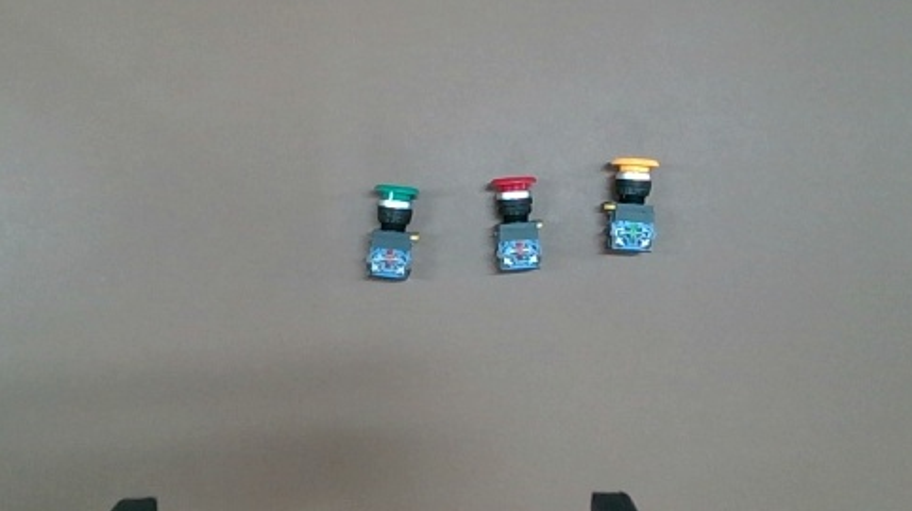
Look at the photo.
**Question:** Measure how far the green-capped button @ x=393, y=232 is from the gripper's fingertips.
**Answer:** 44 centimeters

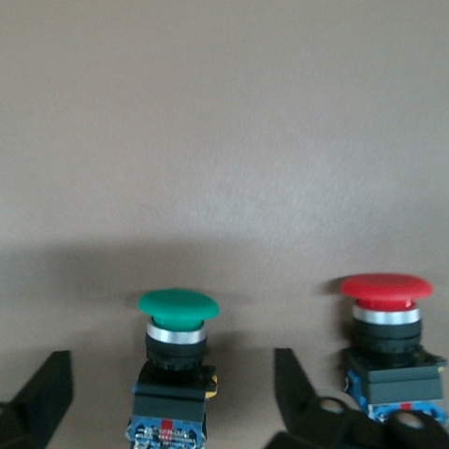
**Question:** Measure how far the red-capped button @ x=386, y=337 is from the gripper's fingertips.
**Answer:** 10 centimeters

